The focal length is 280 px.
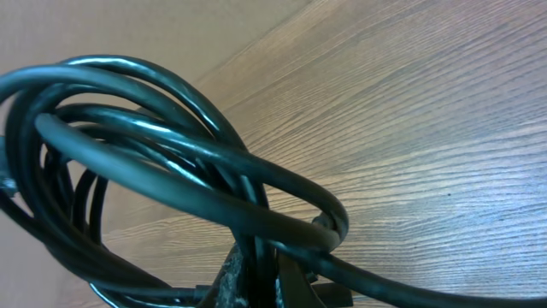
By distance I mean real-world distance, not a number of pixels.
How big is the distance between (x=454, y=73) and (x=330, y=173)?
18.2 cm

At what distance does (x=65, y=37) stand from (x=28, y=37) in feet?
0.29

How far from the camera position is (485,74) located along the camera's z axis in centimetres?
28.7

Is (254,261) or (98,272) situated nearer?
(254,261)

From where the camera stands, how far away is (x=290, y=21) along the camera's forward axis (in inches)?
22.28

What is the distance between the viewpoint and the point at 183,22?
0.60 meters

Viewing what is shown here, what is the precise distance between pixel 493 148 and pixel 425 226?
9.7 cm

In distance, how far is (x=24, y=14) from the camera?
23.38 inches

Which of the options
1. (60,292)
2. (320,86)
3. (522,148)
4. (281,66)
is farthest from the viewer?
(60,292)

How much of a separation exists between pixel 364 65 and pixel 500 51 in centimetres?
15.3

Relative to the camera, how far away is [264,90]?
1.736ft

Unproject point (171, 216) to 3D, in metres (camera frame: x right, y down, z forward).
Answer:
(-0.207, 0.131, 0.572)

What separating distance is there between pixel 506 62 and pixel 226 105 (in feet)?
1.51

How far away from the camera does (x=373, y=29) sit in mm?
411

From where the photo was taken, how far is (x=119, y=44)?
654 millimetres

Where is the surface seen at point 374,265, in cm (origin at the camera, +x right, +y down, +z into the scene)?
(10.7, 11.7, 28.7)

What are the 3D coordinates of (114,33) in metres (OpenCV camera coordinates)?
(-0.359, -0.271, 0.628)

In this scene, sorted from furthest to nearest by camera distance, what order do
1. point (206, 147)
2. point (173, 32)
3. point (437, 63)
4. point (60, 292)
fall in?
1. point (60, 292)
2. point (173, 32)
3. point (437, 63)
4. point (206, 147)

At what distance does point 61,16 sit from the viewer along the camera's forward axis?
593 millimetres

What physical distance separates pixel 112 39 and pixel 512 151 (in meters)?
0.76

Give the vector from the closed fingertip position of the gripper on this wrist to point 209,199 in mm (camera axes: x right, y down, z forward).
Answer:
(-13, -25, -35)

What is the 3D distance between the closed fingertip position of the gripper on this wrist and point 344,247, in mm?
246

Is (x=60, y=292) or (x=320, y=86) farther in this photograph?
(x=60, y=292)

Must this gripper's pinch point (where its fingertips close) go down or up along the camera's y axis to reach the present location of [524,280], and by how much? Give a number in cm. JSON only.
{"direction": "down", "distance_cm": 6.4}

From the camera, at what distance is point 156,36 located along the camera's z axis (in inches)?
24.84

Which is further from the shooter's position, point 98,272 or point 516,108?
point 516,108

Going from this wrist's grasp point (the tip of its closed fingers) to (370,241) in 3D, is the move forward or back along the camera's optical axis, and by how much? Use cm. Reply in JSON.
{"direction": "forward", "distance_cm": 20.4}
